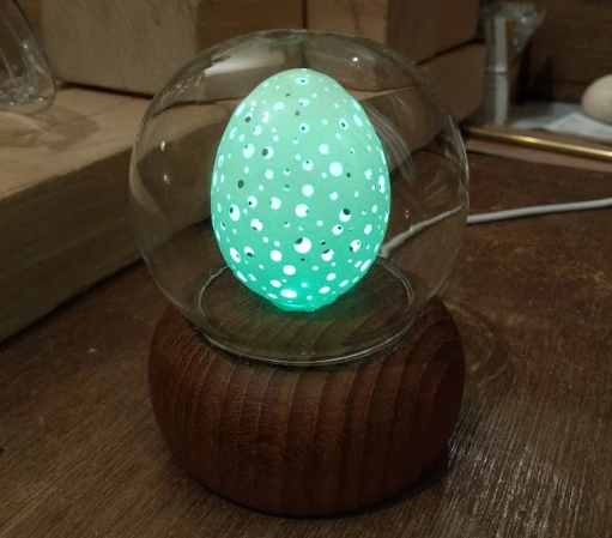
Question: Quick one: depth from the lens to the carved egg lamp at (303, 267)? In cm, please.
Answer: Looks like 38.0 centimeters.

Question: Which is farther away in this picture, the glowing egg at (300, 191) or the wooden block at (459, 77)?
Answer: Looks like the wooden block.

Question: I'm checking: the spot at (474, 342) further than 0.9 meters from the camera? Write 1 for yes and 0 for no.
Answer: 0

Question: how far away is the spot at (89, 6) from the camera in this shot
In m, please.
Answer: I'd say 0.609 meters.

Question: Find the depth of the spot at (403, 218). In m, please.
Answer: Somewhere near 0.464 meters.

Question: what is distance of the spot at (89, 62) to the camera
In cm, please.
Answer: The camera is 63.2 centimeters from the spot at (89, 62).

